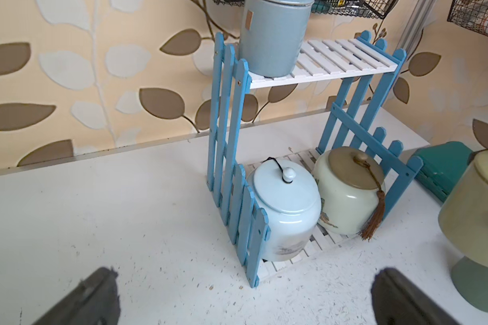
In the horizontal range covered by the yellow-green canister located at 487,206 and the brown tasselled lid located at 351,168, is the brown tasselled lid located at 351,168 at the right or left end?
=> Left
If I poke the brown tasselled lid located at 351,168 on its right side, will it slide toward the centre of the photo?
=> Yes
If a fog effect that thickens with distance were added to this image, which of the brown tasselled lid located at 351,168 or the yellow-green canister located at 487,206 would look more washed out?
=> The brown tasselled lid
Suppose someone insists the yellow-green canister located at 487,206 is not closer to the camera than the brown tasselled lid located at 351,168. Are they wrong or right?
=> Wrong
